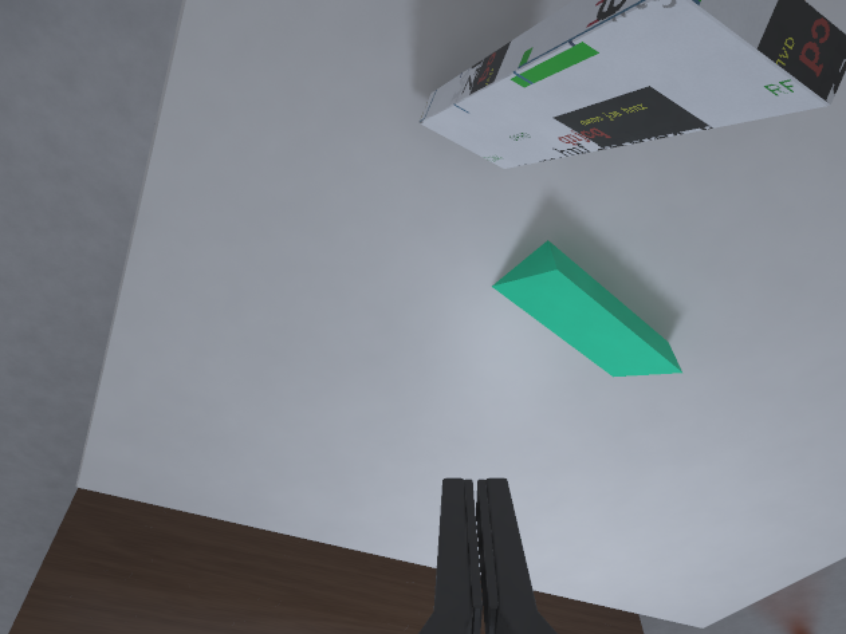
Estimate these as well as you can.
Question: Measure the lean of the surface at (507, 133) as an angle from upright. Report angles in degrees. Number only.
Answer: 36

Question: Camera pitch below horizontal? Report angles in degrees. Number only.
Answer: 49

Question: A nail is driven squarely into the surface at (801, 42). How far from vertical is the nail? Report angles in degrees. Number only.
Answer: 36

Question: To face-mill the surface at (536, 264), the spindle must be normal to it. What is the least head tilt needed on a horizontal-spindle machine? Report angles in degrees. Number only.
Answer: 0

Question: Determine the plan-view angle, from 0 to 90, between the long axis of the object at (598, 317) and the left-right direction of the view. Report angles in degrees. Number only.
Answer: 42

